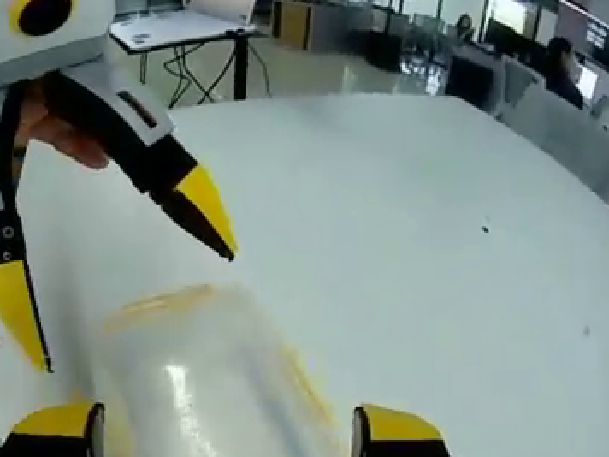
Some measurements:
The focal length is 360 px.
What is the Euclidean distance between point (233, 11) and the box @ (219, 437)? About 75.3 cm.
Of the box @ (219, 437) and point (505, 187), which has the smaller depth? It's the box @ (219, 437).
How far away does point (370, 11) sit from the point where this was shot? Approximately 438.8 cm.
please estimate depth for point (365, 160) Around 56.8 cm.
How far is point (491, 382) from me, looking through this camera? It's about 28.6 cm away.
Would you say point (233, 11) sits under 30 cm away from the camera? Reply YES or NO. NO.
